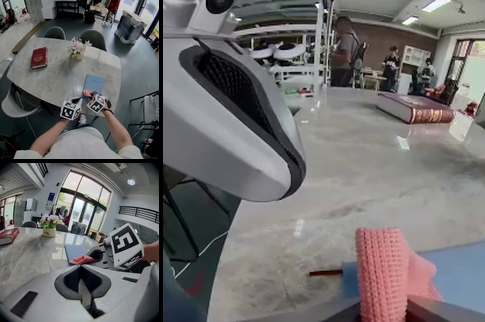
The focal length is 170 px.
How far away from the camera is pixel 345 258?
5.45 inches

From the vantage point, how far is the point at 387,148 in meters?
0.319

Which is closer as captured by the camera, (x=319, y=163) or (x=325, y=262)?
(x=325, y=262)

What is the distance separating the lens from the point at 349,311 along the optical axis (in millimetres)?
69

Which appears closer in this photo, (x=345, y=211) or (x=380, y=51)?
(x=345, y=211)

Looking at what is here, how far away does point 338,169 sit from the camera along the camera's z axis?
26.0cm

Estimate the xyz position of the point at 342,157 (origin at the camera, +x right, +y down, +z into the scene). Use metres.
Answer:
(0.029, -0.006, 0.290)

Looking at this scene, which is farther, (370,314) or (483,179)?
(483,179)

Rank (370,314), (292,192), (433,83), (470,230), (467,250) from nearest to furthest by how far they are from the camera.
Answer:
1. (370,314)
2. (292,192)
3. (467,250)
4. (470,230)
5. (433,83)

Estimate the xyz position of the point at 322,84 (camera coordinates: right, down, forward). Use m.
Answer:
(-0.054, -1.067, 2.538)

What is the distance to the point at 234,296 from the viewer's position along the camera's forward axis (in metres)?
0.118

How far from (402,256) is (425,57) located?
6840 millimetres

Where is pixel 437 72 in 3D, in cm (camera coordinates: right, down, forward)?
(334.0, -308.7, 479.7)

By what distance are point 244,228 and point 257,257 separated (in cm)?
4.1

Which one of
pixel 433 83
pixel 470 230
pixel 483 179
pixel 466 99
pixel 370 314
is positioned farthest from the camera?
pixel 433 83

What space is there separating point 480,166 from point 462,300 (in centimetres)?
31.0

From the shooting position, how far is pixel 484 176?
24.0cm

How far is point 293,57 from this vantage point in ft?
6.704

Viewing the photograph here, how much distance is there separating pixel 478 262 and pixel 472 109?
15.987 feet

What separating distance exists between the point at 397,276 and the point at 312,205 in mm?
144

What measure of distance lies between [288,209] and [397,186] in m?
0.140

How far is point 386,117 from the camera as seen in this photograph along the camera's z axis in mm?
479

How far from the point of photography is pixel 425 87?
16.401ft
